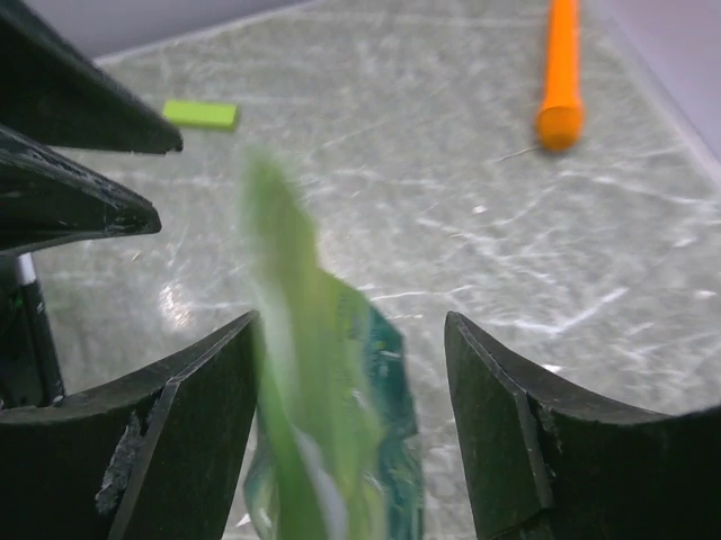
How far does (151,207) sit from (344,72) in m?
0.415

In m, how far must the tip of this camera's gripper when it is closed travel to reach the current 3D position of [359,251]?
0.301

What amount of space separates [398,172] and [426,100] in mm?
102

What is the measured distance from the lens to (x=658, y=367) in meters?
0.434

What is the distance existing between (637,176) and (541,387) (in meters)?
0.513

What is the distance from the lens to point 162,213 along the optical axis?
0.446 metres

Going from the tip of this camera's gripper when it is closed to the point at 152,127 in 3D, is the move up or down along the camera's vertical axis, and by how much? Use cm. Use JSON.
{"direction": "up", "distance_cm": 7.7}

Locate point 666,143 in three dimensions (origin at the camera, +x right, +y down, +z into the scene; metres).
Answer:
(0.351, -0.147, 0.517)

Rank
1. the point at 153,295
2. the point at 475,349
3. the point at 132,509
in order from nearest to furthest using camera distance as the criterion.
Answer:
the point at 132,509 → the point at 475,349 → the point at 153,295

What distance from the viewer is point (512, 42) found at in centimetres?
54.7

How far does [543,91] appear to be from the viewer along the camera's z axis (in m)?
0.526

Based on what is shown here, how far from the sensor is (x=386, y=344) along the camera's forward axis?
0.967 ft

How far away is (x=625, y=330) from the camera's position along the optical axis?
44.3 centimetres

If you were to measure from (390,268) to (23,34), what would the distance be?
0.336 meters

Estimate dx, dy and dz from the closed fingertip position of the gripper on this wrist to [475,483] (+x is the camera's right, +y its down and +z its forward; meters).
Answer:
(0.031, 0.034, -0.043)

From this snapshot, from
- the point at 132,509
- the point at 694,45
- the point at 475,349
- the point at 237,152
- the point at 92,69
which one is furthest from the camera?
the point at 694,45

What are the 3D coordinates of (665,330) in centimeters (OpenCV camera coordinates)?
(30.1, 6.3, 44.6)

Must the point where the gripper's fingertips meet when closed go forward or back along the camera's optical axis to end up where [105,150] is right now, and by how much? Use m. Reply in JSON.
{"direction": "forward", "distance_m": 0.041}

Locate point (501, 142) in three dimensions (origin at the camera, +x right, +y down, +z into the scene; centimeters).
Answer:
(15.1, -14.3, 50.0)

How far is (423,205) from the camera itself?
469 millimetres

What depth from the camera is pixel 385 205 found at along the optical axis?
1.529 feet

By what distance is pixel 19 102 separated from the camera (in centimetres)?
16.9

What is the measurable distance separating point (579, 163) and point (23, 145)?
50.9 centimetres

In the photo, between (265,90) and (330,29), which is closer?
(265,90)

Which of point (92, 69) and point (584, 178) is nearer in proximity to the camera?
point (92, 69)

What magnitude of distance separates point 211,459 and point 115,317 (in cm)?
37.1
